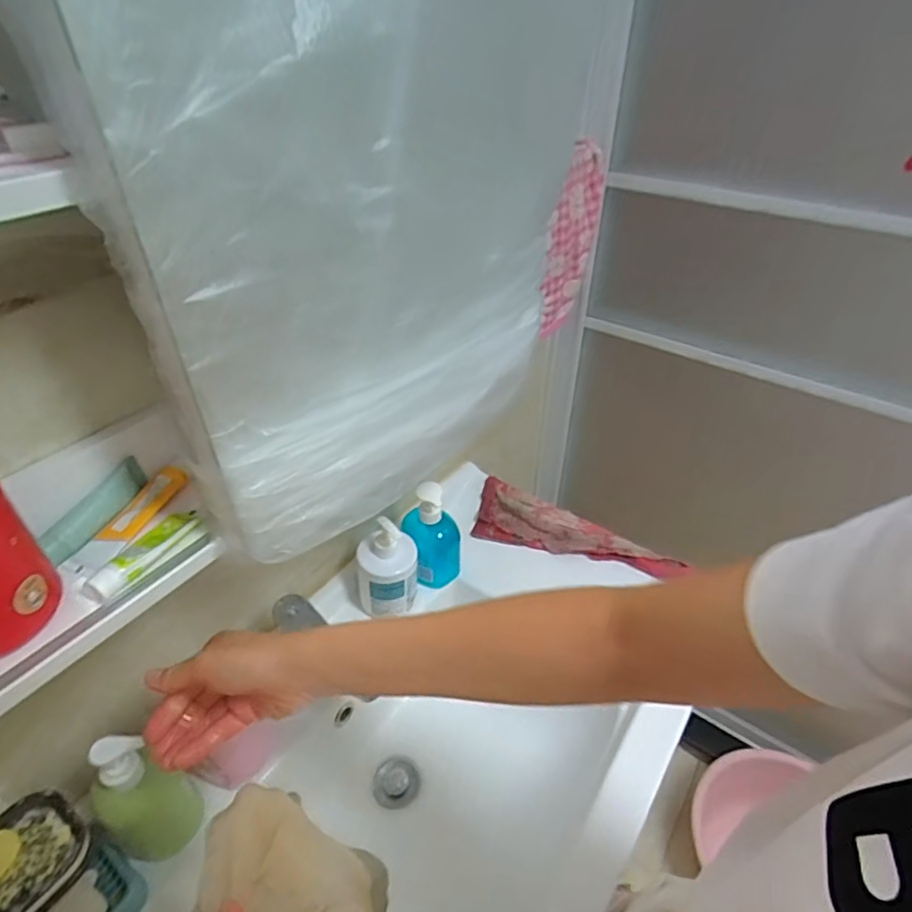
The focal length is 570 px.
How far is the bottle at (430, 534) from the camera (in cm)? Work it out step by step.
Opposite edges: (418, 486), (449, 584)
True size ~ 14.6 cm
Apparent size = sqrt((449 - 418)**2 + (584 - 486)**2) = 103 px
Depth = focal length * true size / apparent size = 570 * 14.6 / 103 = 80.8 cm
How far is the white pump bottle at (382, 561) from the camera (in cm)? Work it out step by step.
Opposite edges: (383, 516), (383, 617)
True size ~ 13.7 cm
Apparent size = 617 - 516 = 101 px
Depth = focal length * true size / apparent size = 570 * 13.7 / 101 = 77.3 cm
